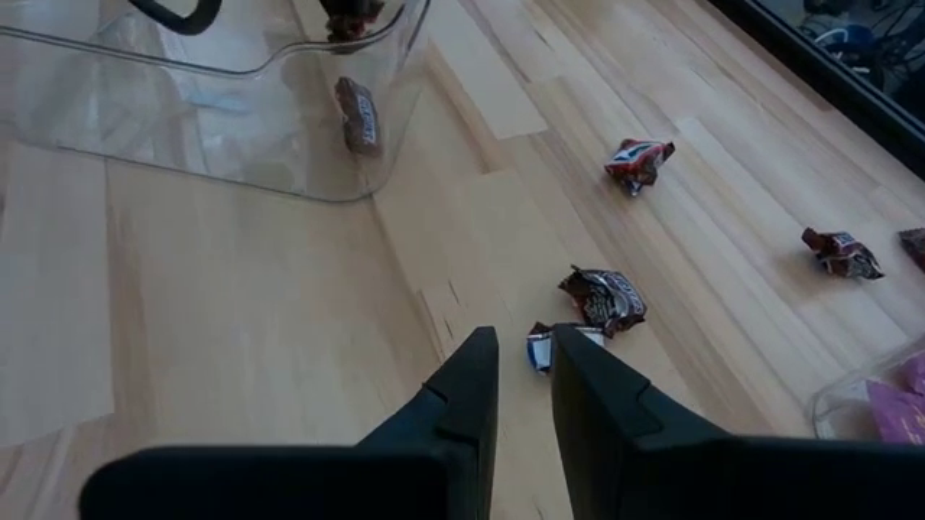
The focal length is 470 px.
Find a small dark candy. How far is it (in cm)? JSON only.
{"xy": [846, 259], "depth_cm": 26.5}
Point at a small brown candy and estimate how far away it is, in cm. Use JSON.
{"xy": [354, 98], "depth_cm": 28.2}
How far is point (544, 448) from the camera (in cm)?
21.0
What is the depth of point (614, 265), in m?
0.270
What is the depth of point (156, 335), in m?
0.217
